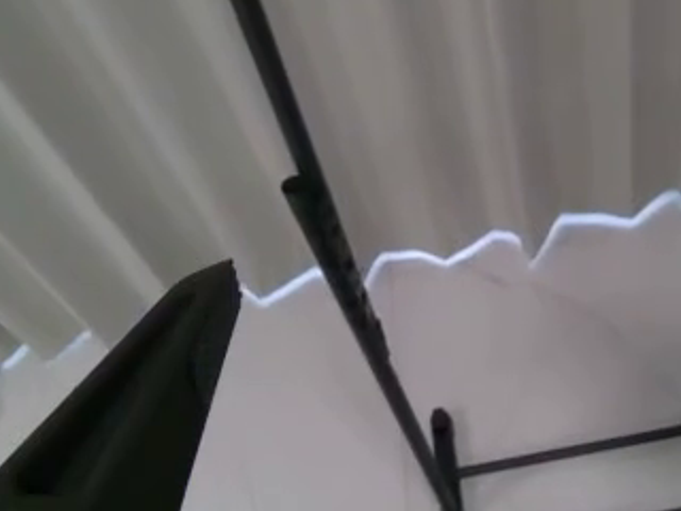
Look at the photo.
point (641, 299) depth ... 129.2 cm
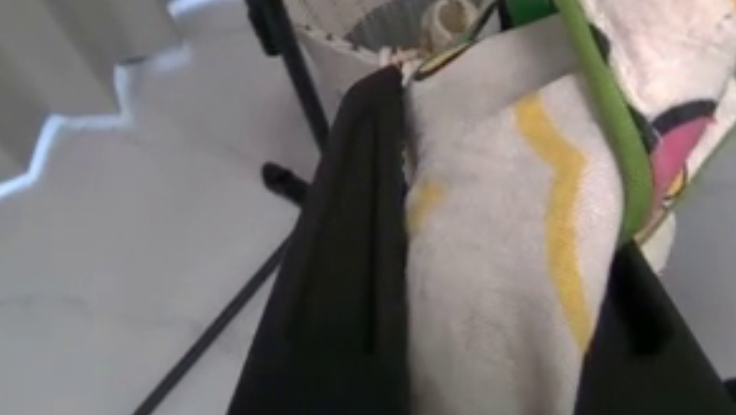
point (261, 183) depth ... 138.5 cm
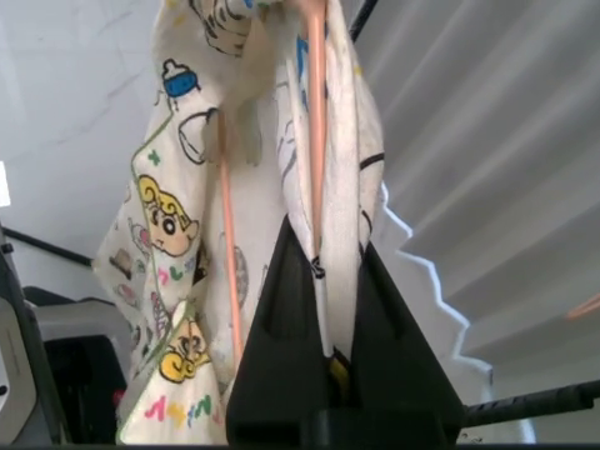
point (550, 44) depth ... 101.7 cm
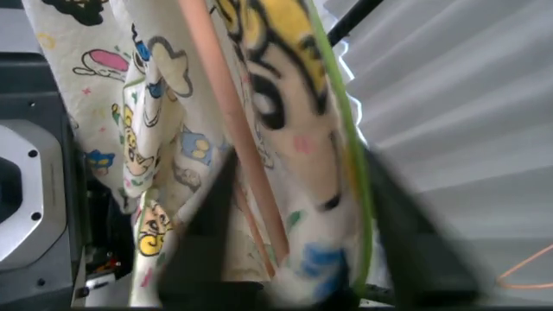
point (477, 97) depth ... 100.4 cm
